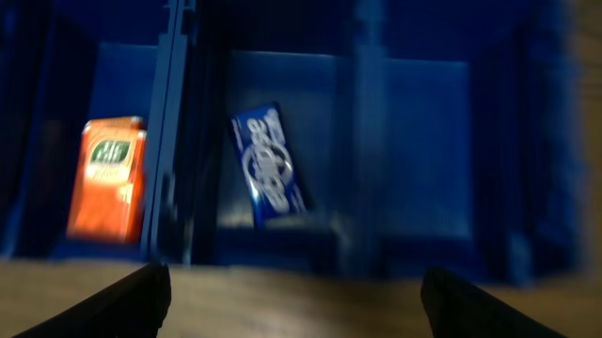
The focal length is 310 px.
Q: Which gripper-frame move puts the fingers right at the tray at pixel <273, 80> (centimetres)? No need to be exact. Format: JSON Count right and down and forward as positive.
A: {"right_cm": -2, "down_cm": -3, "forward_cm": 16}
